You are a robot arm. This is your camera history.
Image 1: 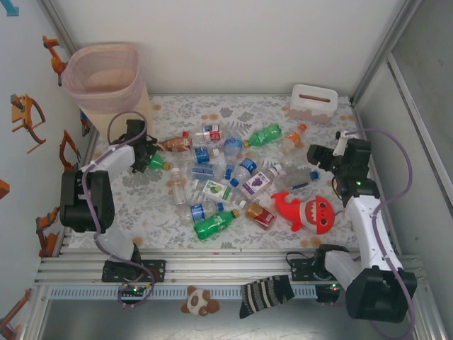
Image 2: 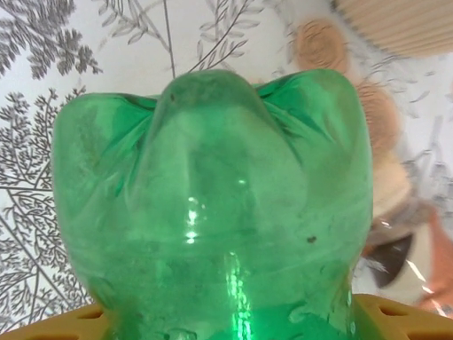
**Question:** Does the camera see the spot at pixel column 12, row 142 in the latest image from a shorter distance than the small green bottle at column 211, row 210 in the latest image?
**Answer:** No

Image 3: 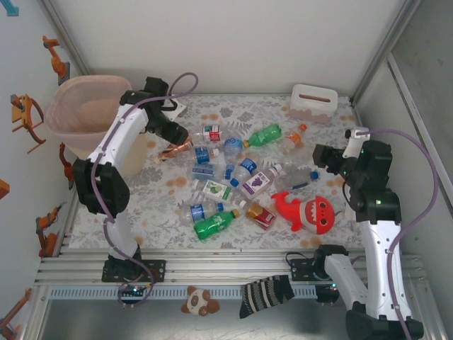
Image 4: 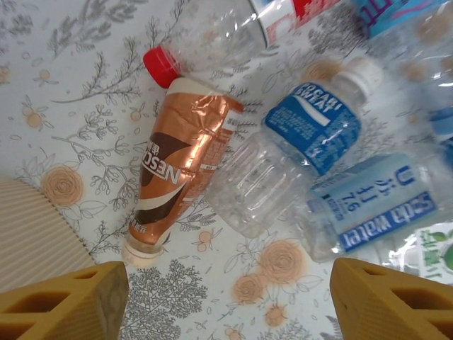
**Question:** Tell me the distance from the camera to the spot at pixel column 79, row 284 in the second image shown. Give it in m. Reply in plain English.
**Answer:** The z-distance from the camera to the spot at pixel column 79, row 284 in the second image shown is 0.131 m.

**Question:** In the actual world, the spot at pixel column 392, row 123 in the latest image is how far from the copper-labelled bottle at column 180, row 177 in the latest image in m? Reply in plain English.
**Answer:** The actual distance between the spot at pixel column 392, row 123 in the latest image and the copper-labelled bottle at column 180, row 177 in the latest image is close to 0.201 m.

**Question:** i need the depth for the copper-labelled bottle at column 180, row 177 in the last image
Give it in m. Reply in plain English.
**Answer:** From where the picture was taken, the copper-labelled bottle at column 180, row 177 in the last image is about 0.205 m away.

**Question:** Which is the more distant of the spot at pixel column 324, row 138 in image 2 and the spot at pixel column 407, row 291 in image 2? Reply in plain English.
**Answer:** Between the spot at pixel column 324, row 138 in image 2 and the spot at pixel column 407, row 291 in image 2, the greater distance from the camera belongs to the spot at pixel column 407, row 291 in image 2.

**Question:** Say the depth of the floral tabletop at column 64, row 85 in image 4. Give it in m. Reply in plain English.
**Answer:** The floral tabletop at column 64, row 85 in image 4 has a depth from the camera of 0.251 m.

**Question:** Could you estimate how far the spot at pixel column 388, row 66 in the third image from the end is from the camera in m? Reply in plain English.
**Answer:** The estimated depth of the spot at pixel column 388, row 66 in the third image from the end from the camera is 0.168 m.

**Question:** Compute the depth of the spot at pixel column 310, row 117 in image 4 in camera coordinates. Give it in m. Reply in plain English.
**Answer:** The spot at pixel column 310, row 117 in image 4 sits 0.195 m from the camera.

